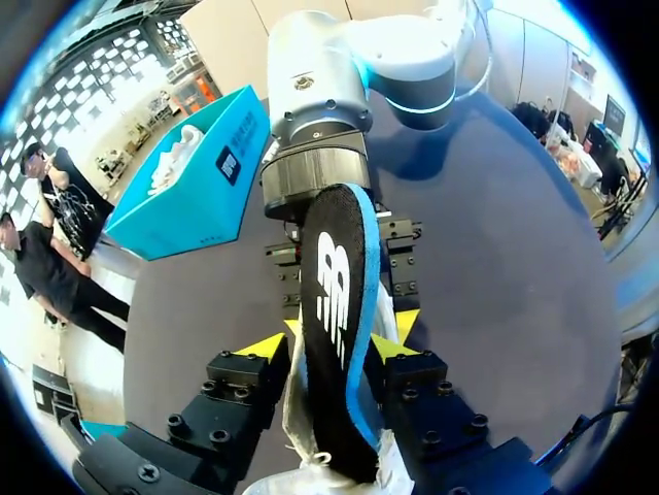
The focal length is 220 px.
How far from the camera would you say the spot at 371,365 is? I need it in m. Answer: The depth is 0.089 m.
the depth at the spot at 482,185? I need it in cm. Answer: It's 25.5 cm away.
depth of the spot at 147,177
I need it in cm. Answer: Around 38.4 cm.
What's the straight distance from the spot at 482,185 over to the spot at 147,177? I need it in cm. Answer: I'd say 70.1 cm.
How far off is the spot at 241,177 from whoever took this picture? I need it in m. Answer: 0.350 m from the camera.
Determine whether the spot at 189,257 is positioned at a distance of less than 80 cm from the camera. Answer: yes
